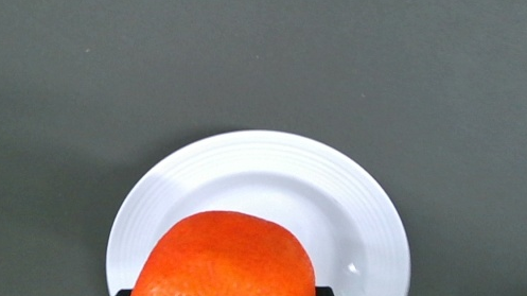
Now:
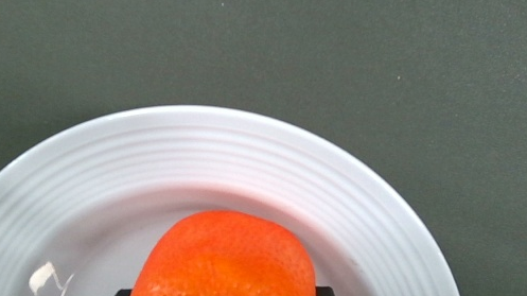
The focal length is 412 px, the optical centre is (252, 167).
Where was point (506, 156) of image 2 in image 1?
[428, 139]
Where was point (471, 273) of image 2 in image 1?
[410, 209]
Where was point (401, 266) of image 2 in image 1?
[365, 206]
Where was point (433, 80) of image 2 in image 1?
[383, 96]
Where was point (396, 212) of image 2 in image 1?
[361, 176]
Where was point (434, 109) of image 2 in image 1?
[385, 114]
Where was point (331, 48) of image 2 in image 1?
[323, 80]
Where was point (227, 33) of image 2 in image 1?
[260, 74]
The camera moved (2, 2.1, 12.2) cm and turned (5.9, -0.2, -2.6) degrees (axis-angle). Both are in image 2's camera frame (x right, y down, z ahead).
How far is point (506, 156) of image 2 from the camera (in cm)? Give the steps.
Match in image 1: (428, 139)
Lens distortion: small
With the camera's turn undone = (428, 139) rotated by (-5.9, 0.2, 2.6) degrees = (430, 190)
Shift in x = 430 − 506 = -76 px
Pixels from centre = 430 − 252 = 178 px
Depth = (focal length × move right − pixels from centre × move ahead) / shift = (412 × 2 − 178 × 12.2) / (-76) = (824 − 2171.6) / (-76) = -1347.6 / (-76) = 17.7 cm
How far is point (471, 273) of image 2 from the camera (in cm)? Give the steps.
Match in image 1: (410, 209)
Lens distortion: small
With the camera's turn undone = (410, 209) rotated by (-5.9, 0.2, 2.6) degrees = (411, 260)
Shift in x = 411 − 471 = -60 px
Pixels from centre = 411 − 252 = 159 px
Depth = (focal length × move right − pixels from centre × move ahead) / shift = (412 × 2 − 159 × 12.2) / (-60) = (824 − 1939.8) / (-60) = -1115.8 / (-60) = 18.6 cm
